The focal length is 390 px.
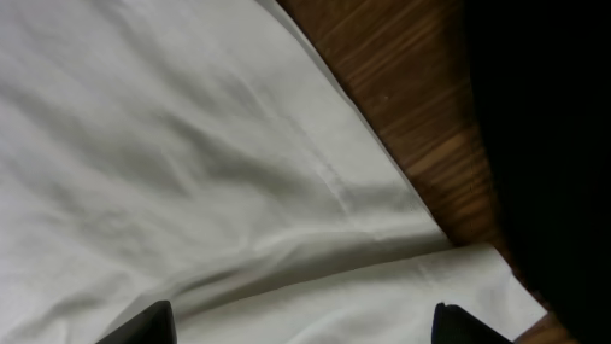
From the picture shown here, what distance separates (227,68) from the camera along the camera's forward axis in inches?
5.72

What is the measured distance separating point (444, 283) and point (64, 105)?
0.577 ft

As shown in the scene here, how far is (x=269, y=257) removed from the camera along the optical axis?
0.578 ft

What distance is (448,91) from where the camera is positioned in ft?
0.44

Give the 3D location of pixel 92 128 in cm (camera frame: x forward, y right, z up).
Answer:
(16.8, -9.1, 1.9)

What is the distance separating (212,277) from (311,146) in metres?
0.08

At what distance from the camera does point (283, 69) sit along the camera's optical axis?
0.464 feet

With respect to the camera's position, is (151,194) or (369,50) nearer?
(369,50)

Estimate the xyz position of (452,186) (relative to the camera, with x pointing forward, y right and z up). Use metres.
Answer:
(0.146, 0.055, -0.005)

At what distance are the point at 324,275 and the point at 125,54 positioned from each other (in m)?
0.12

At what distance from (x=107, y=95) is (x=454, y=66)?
134 millimetres

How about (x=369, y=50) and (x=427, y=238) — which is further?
(x=427, y=238)

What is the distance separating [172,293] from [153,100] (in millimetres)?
99

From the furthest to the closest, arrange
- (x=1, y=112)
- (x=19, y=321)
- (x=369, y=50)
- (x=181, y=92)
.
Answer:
(x=19, y=321) → (x=1, y=112) → (x=181, y=92) → (x=369, y=50)

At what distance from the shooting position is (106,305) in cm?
21.2

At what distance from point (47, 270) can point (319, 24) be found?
193mm

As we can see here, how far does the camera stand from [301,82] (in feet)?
0.47

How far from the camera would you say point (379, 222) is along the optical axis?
15.8 centimetres

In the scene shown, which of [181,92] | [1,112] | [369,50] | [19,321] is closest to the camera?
[369,50]

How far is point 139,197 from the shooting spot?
17.8 centimetres

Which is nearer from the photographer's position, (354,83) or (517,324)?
(354,83)

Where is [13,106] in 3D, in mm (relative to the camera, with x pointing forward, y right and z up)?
(172, -127, 28)

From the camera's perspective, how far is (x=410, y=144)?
143 mm
